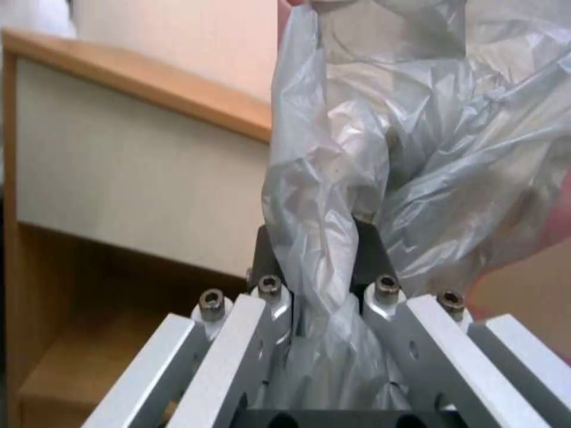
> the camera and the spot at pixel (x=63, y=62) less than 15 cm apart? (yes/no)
No.
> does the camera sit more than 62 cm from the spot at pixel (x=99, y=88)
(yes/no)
No.
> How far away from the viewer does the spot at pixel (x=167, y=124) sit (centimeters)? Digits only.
34.8
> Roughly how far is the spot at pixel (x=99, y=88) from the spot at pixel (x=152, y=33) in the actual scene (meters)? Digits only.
0.344
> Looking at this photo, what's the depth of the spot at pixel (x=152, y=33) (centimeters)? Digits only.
61.2
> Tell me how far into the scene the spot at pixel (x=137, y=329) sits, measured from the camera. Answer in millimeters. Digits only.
583
